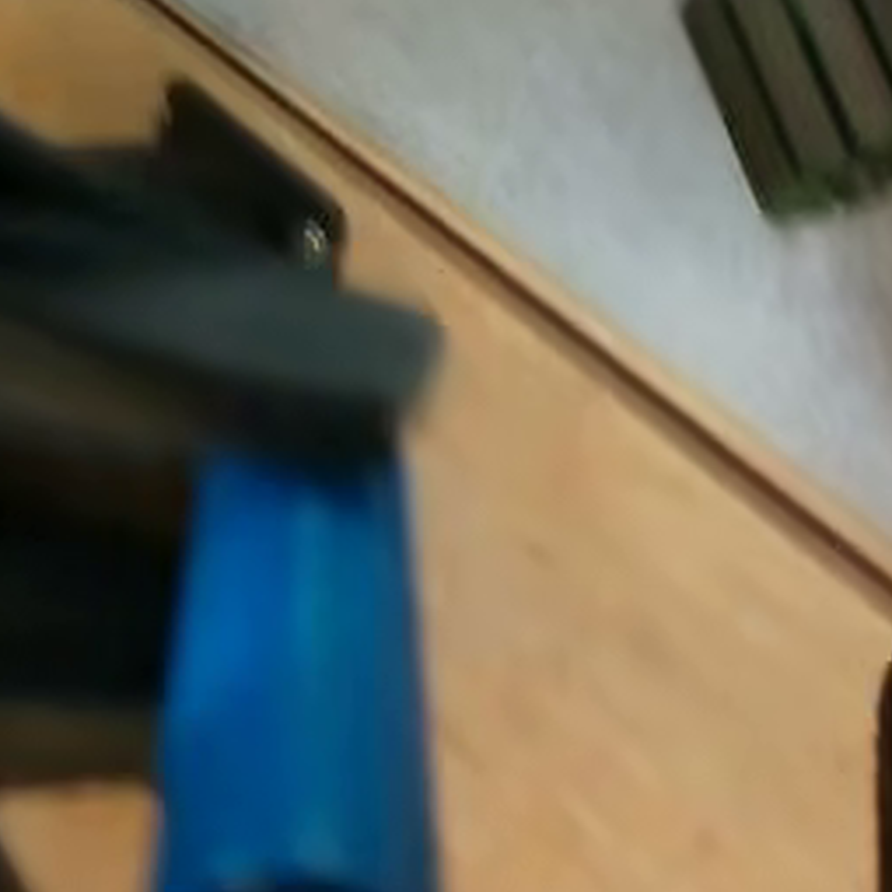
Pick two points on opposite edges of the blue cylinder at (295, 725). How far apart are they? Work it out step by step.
Physical size ≈ 1.7 cm
Edge pixels: (159, 725), (425, 725)
Size in pixels = 425 - 159 = 266 px
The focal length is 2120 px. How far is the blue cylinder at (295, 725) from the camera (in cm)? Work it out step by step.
Distance from the camera = focal length × physical size / size in pixels = 2120 × 1.7 / 266 = 13.5 cm
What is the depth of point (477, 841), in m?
0.467
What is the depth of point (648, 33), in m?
0.419
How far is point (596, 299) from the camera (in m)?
0.435
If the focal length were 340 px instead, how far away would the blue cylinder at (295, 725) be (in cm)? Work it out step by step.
Distance from the camera = focal length × physical size / size in pixels = 340 × 1.7 / 266 = 2.2 cm
